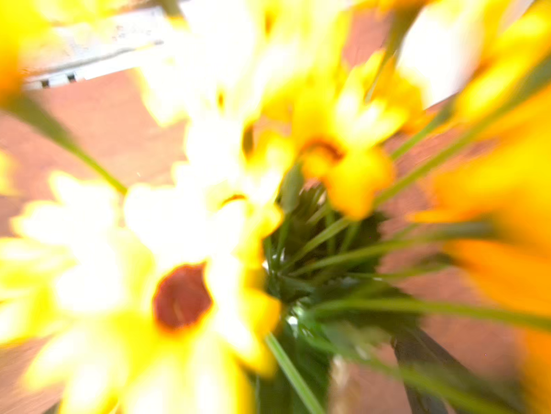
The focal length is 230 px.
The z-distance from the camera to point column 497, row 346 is 0.152 metres.
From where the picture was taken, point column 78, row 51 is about 0.307 metres away.
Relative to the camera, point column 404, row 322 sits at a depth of 0.092 metres.
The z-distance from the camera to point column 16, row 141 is 0.221 metres.
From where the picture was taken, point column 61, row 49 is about 0.301 metres away.
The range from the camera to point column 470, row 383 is 0.061 metres.
